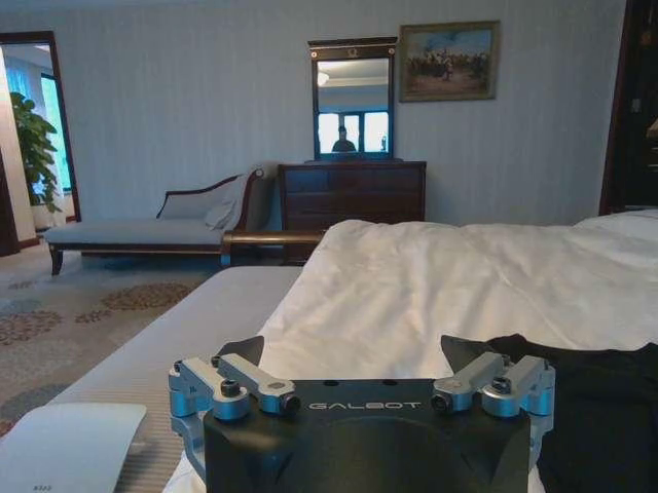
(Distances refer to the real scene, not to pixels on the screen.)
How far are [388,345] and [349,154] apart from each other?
313.4 centimetres

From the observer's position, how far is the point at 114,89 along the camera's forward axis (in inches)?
145.11

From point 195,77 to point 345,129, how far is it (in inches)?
55.92

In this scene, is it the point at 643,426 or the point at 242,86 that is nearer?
the point at 643,426

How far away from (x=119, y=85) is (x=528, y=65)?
3.58 metres

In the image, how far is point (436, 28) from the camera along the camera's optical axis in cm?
331.9

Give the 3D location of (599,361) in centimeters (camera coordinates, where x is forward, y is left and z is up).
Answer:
(52.8, -35.4, -14.4)

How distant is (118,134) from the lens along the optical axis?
377.3 centimetres

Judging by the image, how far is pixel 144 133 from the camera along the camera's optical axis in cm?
374.6

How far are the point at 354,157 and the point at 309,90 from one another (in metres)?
0.69

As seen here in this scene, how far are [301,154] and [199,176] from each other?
0.98 meters

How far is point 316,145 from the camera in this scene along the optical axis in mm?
3568

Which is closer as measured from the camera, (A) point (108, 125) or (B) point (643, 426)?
(B) point (643, 426)

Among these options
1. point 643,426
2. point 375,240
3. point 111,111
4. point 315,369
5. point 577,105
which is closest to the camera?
point 643,426

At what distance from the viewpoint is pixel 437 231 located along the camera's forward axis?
1.49m

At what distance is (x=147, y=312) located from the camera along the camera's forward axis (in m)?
2.48

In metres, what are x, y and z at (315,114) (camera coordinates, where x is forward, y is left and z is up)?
(3.514, 0.132, 1.193)

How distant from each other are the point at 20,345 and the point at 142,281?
1067mm

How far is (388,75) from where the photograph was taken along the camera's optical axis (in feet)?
11.19

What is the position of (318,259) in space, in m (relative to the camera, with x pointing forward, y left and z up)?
(1.078, 0.032, -0.020)

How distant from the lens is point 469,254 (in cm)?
112.5

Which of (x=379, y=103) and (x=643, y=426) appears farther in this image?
(x=379, y=103)

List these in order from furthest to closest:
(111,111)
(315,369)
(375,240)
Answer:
(111,111) > (375,240) > (315,369)
